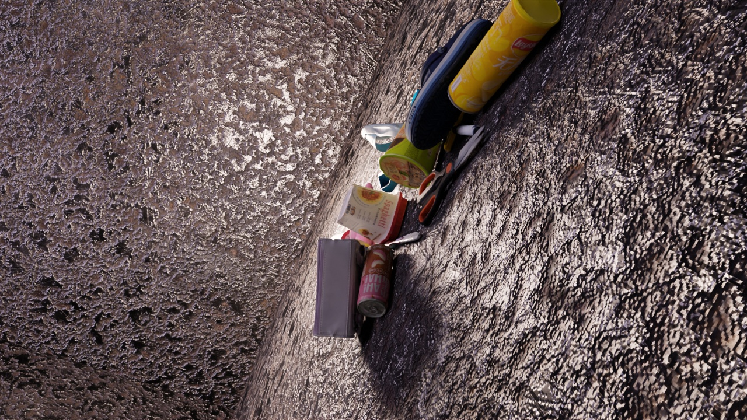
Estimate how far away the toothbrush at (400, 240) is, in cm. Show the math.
Edge pixels: (385, 245), (420, 235)
True span across the line of sight ≈ 7.3 cm
Apparent span = sqrt((420 - 385)^2 + (245 - 235)^2) = 36 px
Focal length ≈ 540 px
Depth = focal length * true span / apparent span = 540 * 7.3 / 36 = 109.5 cm
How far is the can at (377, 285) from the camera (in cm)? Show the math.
Edge pixels: (382, 244), (370, 317)
True span across the line of sight ≈ 14.5 cm
Apparent span = sqrt((382 - 370)^2 + (317 - 244)^2) = 74 px
Depth = focal length * true span / apparent span = 540 * 14.5 / 74 = 105.8 cm
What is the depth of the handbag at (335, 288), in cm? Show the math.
Edge pixels: (342, 239), (336, 337)
True span across the line of sight ≈ 20.5 cm
Apparent span = sqrt((342 - 336)^2 + (337 - 239)^2) = 98 px
Depth = focal length * true span / apparent span = 540 * 20.5 / 98 = 113.0 cm
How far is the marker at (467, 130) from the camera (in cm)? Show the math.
Edge pixels: (452, 130), (483, 129)
True span across the line of sight ≈ 5.2 cm
Apparent span = sqrt((483 - 452)^2 + (130 - 129)^2) = 31 px
Depth = focal length * true span / apparent span = 540 * 5.2 / 31 = 90.6 cm
